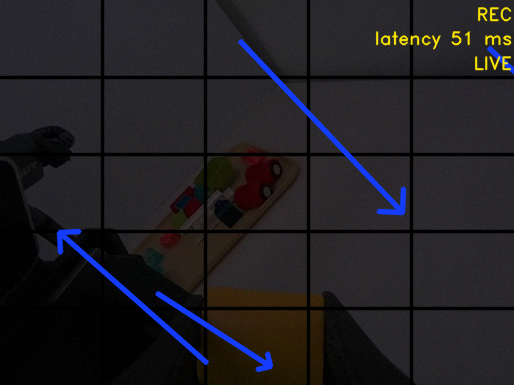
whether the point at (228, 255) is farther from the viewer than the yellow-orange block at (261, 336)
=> yes
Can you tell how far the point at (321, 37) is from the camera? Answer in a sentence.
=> I'd estimate 58.8 cm.
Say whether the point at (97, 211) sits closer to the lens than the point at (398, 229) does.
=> no
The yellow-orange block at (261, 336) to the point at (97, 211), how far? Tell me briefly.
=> 68.5 cm or so.
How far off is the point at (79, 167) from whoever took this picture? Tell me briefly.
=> 63.6 cm from the camera.
